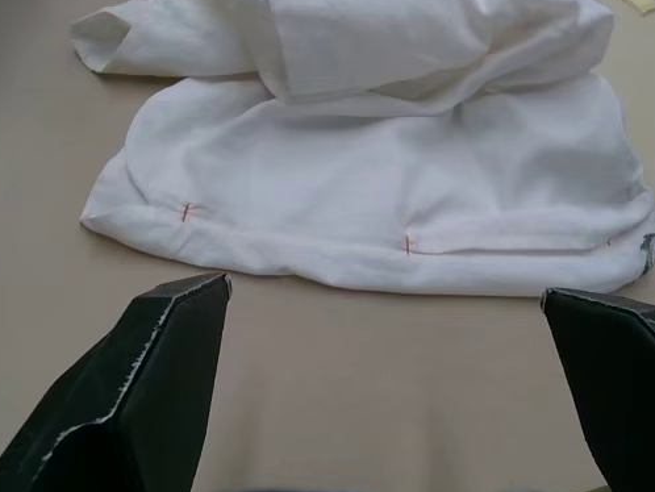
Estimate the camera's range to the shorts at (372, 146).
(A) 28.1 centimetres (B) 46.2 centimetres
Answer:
A
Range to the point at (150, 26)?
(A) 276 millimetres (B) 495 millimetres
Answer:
A
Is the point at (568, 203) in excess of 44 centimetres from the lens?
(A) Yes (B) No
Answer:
B
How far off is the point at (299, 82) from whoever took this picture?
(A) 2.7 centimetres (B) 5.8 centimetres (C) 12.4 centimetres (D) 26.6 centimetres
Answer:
D
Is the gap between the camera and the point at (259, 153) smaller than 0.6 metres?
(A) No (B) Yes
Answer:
B
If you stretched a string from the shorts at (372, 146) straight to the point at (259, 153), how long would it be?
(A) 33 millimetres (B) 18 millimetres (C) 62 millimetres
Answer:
C
